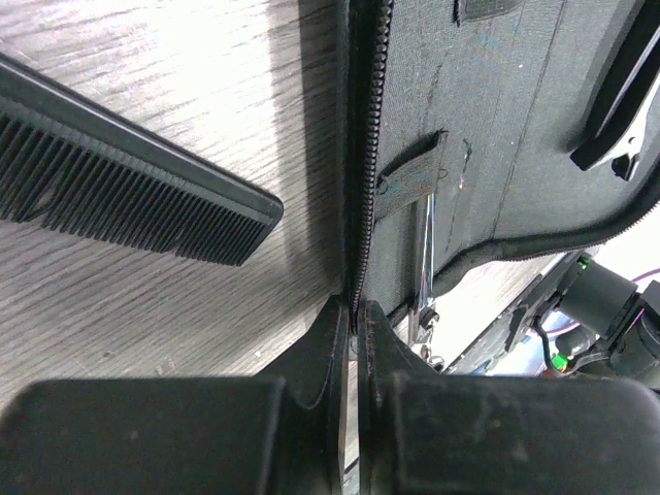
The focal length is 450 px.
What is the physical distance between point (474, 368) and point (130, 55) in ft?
1.25

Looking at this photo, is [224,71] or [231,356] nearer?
[224,71]

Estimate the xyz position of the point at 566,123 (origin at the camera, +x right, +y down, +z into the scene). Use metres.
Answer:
(0.107, -0.056, 0.193)

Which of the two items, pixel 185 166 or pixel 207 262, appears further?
pixel 207 262

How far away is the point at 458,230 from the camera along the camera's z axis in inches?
7.51

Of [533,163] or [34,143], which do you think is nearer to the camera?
[34,143]

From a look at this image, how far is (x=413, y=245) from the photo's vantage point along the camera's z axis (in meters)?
0.17

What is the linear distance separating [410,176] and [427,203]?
21 millimetres

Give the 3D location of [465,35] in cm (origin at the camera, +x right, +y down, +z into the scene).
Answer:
(3.8, -6.0, 12.3)

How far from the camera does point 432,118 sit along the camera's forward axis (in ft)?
0.44

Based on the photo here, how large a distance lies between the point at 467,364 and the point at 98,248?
1.081 feet

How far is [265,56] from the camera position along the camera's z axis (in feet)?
0.30

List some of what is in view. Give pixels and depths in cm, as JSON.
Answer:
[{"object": "black clip", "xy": [632, 93], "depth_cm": 18.6}, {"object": "black comb", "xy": [75, 170], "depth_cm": 7.7}]

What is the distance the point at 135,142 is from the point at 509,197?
17.2 centimetres

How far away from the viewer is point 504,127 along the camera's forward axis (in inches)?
6.50

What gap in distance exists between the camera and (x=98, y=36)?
0.230 feet

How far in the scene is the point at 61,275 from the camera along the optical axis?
0.09m

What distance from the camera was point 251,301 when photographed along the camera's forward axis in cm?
12.9
